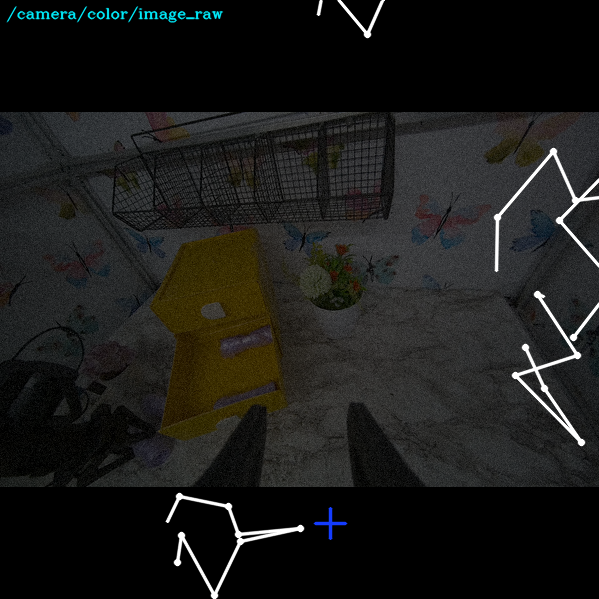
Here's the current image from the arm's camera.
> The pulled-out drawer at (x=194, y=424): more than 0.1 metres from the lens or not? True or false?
true
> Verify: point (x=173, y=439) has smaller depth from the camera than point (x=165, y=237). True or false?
true
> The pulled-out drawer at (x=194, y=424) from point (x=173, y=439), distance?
Somewhere around 0.162 metres.
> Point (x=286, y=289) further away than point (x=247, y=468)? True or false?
true
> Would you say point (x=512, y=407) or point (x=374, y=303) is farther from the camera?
Point (x=374, y=303) sits farther back.
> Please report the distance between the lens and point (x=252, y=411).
Looks like 0.088 metres.
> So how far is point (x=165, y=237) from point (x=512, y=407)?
Approximately 0.946 metres.
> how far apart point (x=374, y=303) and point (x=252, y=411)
0.552 metres or so.
